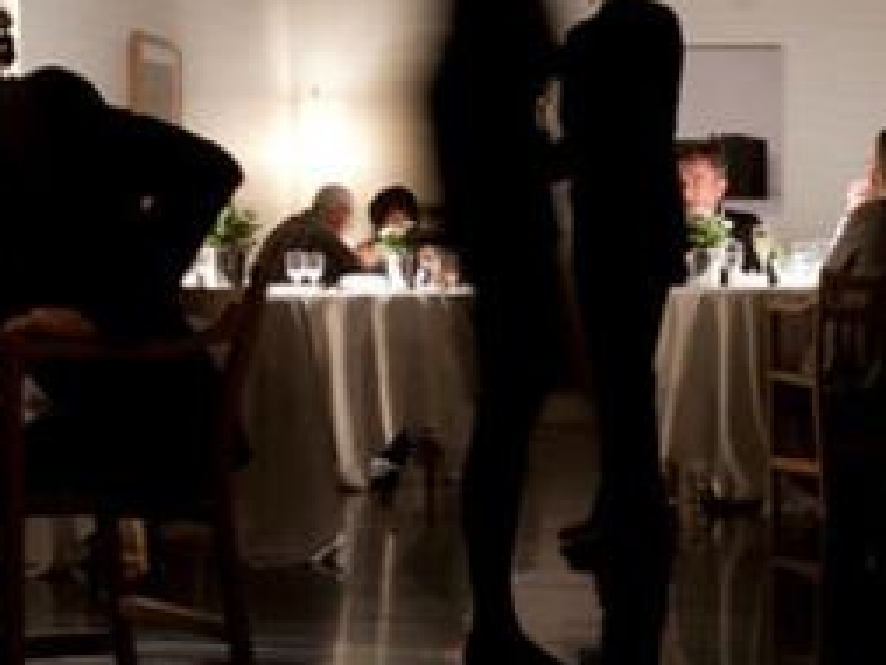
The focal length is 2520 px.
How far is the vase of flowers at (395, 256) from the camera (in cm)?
863.3
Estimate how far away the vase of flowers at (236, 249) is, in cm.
886.7
